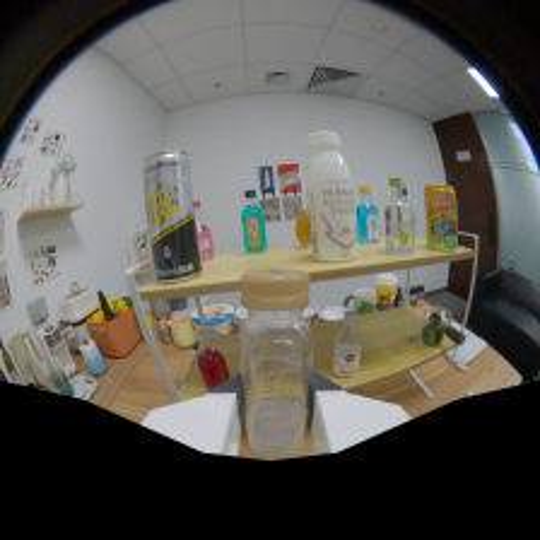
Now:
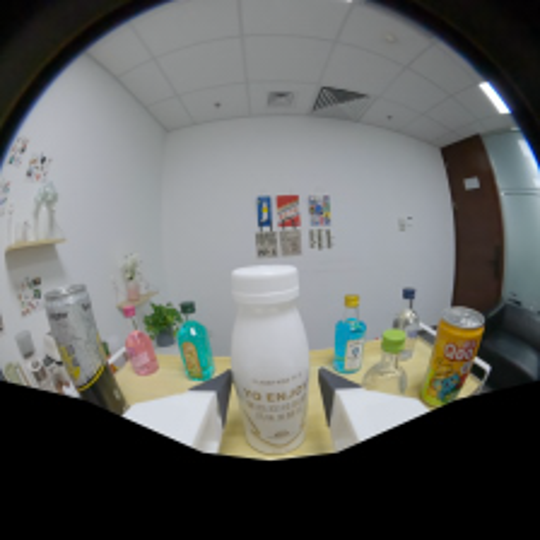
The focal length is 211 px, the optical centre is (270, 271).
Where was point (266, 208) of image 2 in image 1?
[268, 176]
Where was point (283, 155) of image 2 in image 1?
[282, 128]
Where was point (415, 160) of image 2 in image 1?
[408, 133]
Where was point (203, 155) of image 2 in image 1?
[205, 131]
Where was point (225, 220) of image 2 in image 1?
[229, 189]
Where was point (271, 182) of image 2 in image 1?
[271, 152]
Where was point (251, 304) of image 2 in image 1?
[321, 142]
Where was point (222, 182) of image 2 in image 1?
[225, 154]
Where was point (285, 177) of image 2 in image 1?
[285, 147]
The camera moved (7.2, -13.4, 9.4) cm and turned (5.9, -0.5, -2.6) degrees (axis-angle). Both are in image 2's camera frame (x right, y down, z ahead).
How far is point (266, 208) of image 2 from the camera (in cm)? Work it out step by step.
Match in image 1: (268, 176)
Lens distortion: too large to triangulate
Depth by eye ≈ 188.1 cm
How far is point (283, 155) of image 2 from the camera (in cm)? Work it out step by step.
Match in image 1: (282, 128)
Lens distortion: too large to triangulate
Depth by eye ≈ 181.8 cm
